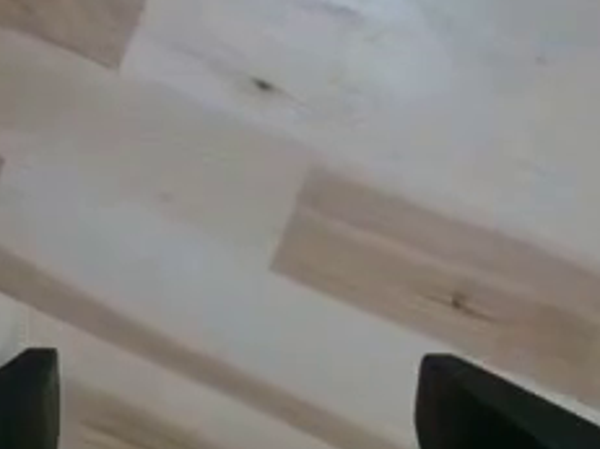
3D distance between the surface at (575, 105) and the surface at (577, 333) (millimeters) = 70
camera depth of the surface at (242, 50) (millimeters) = 281
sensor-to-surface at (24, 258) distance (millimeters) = 278
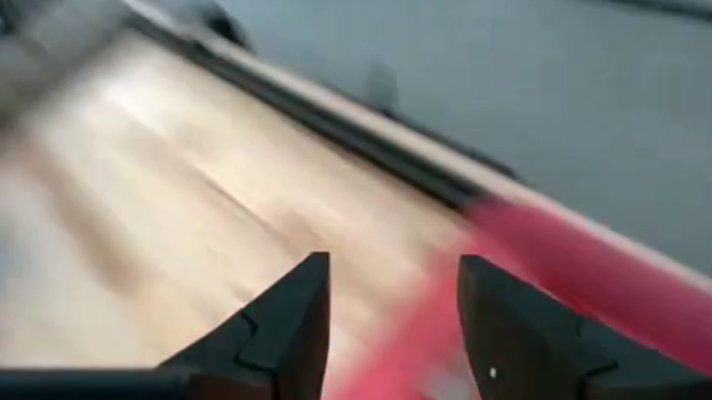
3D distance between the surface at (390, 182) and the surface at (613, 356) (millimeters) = 314
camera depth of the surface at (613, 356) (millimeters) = 63
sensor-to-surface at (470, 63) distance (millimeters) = 1569
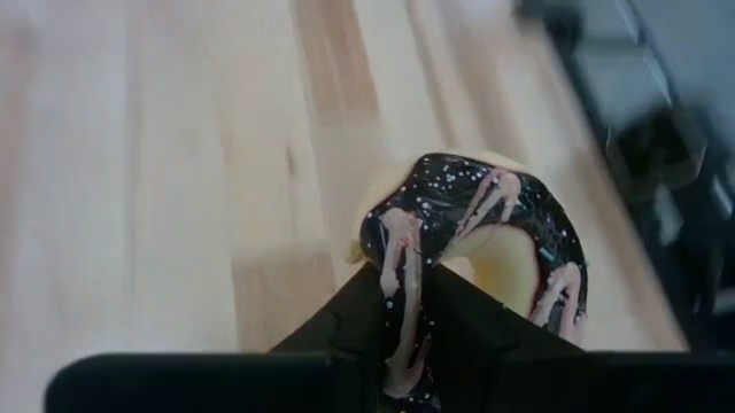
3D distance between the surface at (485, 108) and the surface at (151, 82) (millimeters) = 196
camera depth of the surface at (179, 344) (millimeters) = 157
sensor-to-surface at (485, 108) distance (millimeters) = 239
